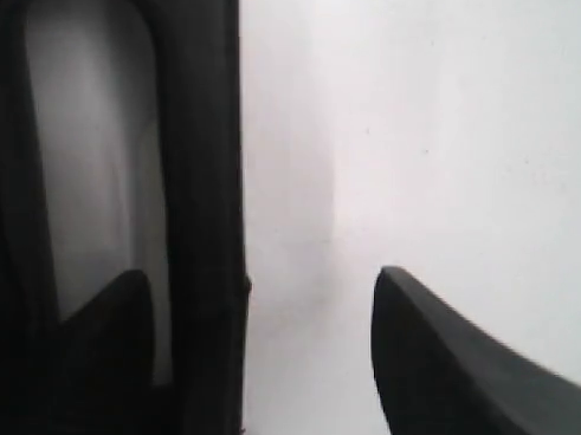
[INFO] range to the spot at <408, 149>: 5.8 inches
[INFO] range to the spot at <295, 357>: 6.4 inches
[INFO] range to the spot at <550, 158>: 6.2 inches
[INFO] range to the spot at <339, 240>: 6.0 inches
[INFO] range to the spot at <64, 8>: 4.5 inches
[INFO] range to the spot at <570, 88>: 5.9 inches
